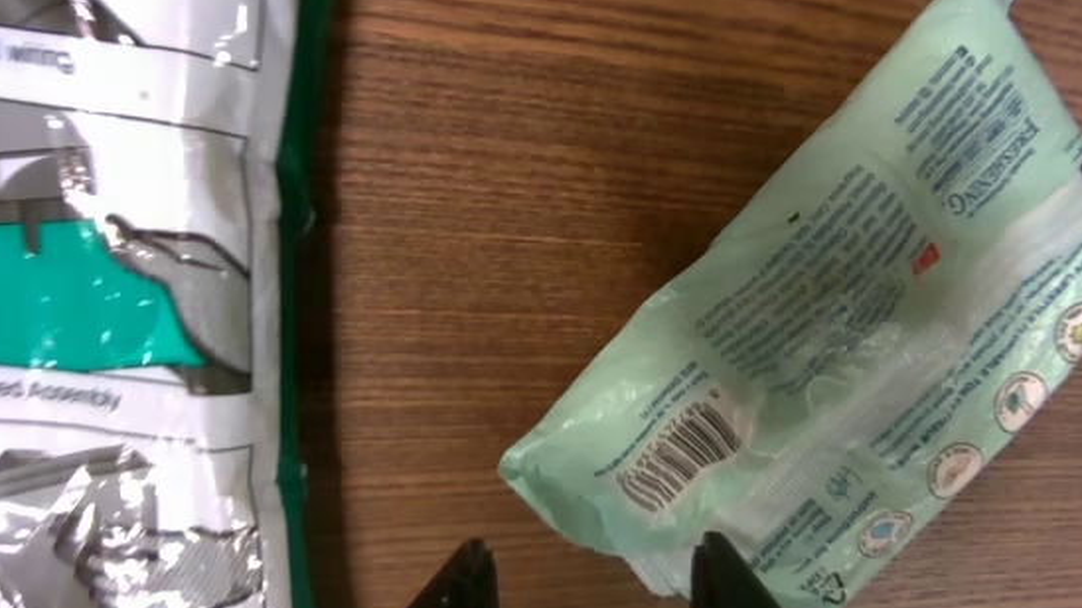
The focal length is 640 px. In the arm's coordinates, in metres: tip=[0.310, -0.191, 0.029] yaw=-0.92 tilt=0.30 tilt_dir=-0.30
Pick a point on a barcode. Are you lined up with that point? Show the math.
Barcode: pixel (697, 443)
Spot straight below the gripper: (558, 495)
Error right in the picture ≈ 0.025 m
Error up in the picture ≈ 0.008 m
Picture right, in the arm's axes = (cos(yaw), sin(yaw)) = (cos(-0.92), sin(-0.92)) = (0.606, -0.796)
Picture up, in the arm's axes = (-sin(yaw), cos(yaw)) = (0.796, 0.606)
Move = error right × picture right + error up × picture up = 0.025 × (0.606, -0.796) + 0.008 × (0.796, 0.606) = (0.022, -0.015) m
Goal = tip + move = (0.310, -0.191) + (0.022, -0.015) = (0.332, -0.206) m
Length of the move = √(0.022² + (-0.015)²) = 0.027 m
Lined up (within 0.02 m)? 0.027 ≥ 0.02, so no
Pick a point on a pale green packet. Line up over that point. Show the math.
Pale green packet: pixel (824, 376)
Spot straight below the gripper: (558, 495)
Error right in the picture ≈ 0.049 m
Error up in the picture ≈ 0.020 m
Picture right, in the arm's axes = (cos(yaw), sin(yaw)) = (cos(-0.92), sin(-0.92)) = (0.606, -0.796)
Picture up, in the arm's axes = (-sin(yaw), cos(yaw)) = (0.796, 0.606)
Move = error right × picture right + error up × picture up = 0.049 × (0.606, -0.796) + 0.020 × (0.796, 0.606) = (0.046, -0.027) m
Goal = tip + move = (0.310, -0.191) + (0.046, -0.027) = (0.356, -0.218) m
Length of the move = √(0.046² + (-0.027)²) = 0.053 m
Already lined up (within 0.02 m)? 0.053 ≥ 0.02, so no
